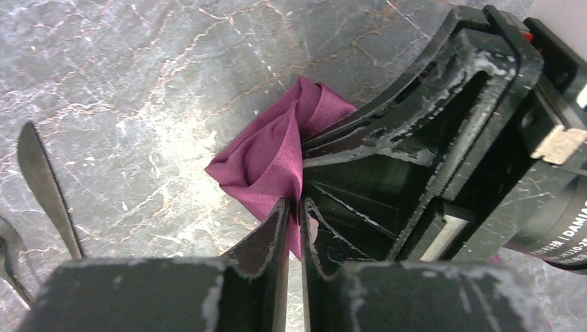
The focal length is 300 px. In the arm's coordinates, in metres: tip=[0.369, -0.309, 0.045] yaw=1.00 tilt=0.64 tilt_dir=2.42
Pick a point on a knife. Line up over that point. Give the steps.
Knife: pixel (33, 162)
Going straight down, the gripper lands at: (288, 184)
Error right in the image ≈ -0.137 m
Error up in the image ≈ 0.019 m
Image right, in the arm's axes = (cos(yaw), sin(yaw)) = (cos(1.00), sin(1.00)) = (0.540, 0.841)
Image up, in the arm's axes = (-sin(yaw), cos(yaw)) = (-0.841, 0.540)
Move = error right · image right + error up · image up = -0.137 · (0.540, 0.841) + 0.019 · (-0.841, 0.540) = (-0.090, -0.105) m
Target = tip + move = (0.369, -0.309) + (-0.090, -0.105) = (0.279, -0.414) m
Distance to move = √((-0.090)² + (-0.105)²) = 0.138 m
Already lined up (within 0.02 m)? 0.138 ≥ 0.02, so no
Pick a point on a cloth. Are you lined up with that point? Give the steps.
Cloth: pixel (255, 169)
Going straight down, the gripper lands at: (288, 184)
Error right in the image ≈ -0.018 m
Error up in the image ≈ 0.017 m
Image right, in the arm's axes = (cos(yaw), sin(yaw)) = (cos(1.00), sin(1.00)) = (0.540, 0.841)
Image up, in the arm's axes = (-sin(yaw), cos(yaw)) = (-0.841, 0.540)
Move = error right · image right + error up · image up = -0.018 · (0.540, 0.841) + 0.017 · (-0.841, 0.540) = (-0.024, -0.006) m
Target = tip + move = (0.369, -0.309) + (-0.024, -0.006) = (0.345, -0.315) m
Distance to move = √((-0.024)² + (-0.006)²) = 0.025 m
Lined up (within 0.02 m)? 0.025 ≥ 0.02, so no
